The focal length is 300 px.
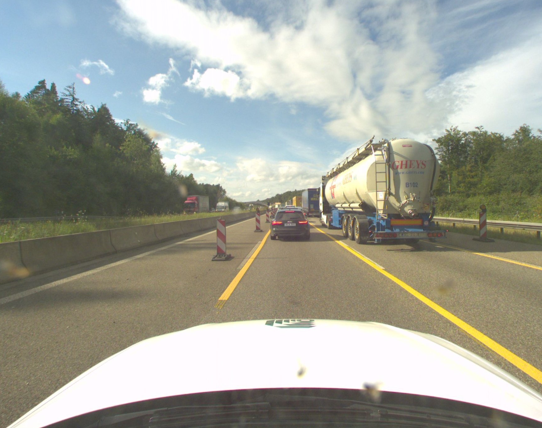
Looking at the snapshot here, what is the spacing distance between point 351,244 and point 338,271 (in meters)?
4.88

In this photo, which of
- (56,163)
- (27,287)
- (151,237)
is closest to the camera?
(27,287)

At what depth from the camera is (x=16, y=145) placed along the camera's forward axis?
3011 cm

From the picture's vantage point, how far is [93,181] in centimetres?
4551

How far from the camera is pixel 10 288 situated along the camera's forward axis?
6.18 meters

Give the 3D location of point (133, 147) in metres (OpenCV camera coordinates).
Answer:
(-25.56, -12.39, 57.41)

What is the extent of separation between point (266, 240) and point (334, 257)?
552 cm

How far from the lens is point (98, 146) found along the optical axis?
158ft

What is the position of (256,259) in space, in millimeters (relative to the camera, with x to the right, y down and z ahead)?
(-400, 1304, 8797)

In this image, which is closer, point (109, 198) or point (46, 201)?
point (46, 201)

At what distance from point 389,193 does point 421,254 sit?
6.99 ft

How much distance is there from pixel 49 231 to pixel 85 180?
1628 inches

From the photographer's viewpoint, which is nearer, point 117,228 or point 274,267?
point 274,267

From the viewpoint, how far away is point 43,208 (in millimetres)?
34942

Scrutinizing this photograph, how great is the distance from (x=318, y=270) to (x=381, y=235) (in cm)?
360

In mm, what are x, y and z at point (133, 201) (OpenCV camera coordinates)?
(-24380, -2233, 55062)

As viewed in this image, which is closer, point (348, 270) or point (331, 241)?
point (348, 270)

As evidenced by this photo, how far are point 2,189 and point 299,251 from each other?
3303 centimetres

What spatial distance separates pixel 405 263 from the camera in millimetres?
7557

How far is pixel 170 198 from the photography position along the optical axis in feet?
235

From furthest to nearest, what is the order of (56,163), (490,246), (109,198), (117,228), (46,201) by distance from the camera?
(109,198), (56,163), (46,201), (117,228), (490,246)

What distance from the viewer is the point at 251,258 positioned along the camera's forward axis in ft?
29.6

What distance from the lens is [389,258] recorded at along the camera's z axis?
859cm
